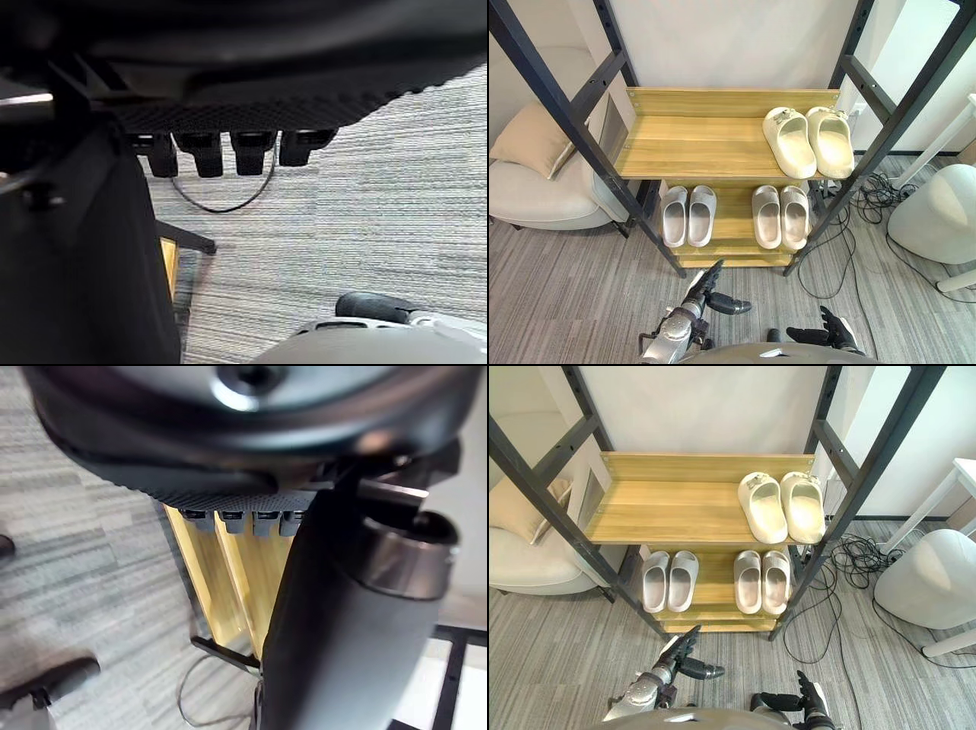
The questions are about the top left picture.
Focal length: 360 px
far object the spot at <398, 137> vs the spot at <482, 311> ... The spot at <398, 137>.
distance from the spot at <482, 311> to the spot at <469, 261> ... 2.7 in.
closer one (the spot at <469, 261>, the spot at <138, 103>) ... The spot at <138, 103>.
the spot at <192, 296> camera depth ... 26.4 in.
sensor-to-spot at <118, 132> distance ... 2.4 in.
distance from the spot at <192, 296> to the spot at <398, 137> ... 17.8 in.
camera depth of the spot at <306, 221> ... 25.0 in.
